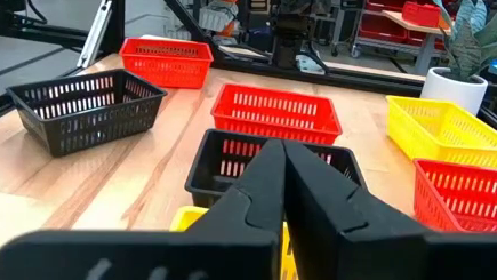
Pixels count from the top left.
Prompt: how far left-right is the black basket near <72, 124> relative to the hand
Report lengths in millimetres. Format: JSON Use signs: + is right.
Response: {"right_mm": -193}

